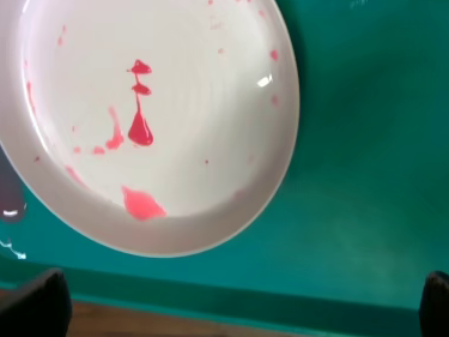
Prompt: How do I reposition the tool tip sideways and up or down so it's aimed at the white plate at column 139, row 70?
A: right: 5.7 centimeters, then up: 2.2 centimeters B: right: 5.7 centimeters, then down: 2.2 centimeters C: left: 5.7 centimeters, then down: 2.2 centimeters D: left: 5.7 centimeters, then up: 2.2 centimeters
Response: D

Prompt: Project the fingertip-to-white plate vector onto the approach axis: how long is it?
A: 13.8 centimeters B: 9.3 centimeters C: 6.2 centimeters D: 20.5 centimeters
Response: A

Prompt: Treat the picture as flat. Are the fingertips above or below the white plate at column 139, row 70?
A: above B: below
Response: B

